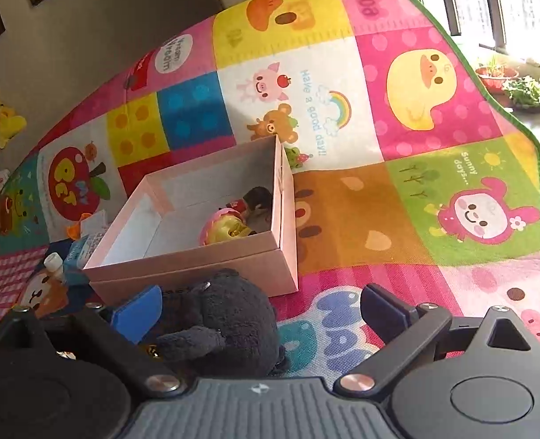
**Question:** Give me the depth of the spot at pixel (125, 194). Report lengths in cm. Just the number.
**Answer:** 50.1

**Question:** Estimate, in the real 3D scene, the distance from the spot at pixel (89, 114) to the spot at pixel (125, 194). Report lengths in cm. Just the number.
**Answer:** 16.0

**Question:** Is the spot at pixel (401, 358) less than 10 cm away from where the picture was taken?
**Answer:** yes

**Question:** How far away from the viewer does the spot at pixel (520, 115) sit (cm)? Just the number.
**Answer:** 143.7

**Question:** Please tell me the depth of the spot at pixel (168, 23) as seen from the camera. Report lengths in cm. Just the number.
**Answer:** 108.2

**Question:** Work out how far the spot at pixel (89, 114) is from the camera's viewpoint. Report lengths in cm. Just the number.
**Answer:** 48.9

